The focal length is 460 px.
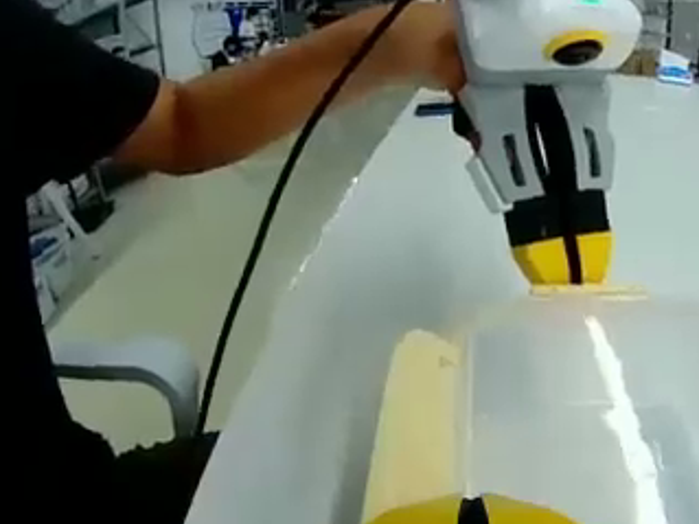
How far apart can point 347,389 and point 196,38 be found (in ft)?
20.10

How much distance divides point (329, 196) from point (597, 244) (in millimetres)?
2624

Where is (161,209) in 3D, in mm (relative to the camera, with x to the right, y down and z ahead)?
(-1431, -402, 3260)

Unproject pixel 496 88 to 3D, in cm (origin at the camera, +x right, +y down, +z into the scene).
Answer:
(6.9, -8.8, 21.2)

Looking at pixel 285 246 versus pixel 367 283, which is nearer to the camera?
pixel 367 283

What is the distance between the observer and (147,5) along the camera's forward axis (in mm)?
4181

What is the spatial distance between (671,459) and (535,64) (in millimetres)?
213

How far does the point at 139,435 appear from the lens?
4.450 feet

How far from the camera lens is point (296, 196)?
2897 millimetres

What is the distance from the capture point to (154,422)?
140.0 centimetres

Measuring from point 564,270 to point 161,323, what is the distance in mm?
1956

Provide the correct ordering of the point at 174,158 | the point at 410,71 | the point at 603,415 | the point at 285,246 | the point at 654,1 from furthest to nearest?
the point at 654,1
the point at 285,246
the point at 174,158
the point at 410,71
the point at 603,415

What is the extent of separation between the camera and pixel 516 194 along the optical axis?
213 mm

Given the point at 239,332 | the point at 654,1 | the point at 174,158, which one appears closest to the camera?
the point at 174,158

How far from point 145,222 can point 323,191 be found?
1.33m

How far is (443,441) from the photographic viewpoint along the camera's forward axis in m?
0.14

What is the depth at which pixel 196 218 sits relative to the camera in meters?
2.92

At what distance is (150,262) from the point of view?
248.6cm

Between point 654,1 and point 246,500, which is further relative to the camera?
point 654,1

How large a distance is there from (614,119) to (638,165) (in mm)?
338

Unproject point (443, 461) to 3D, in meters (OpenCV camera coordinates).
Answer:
(0.028, 0.063, 0.135)

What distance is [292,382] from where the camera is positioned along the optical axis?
0.991 feet
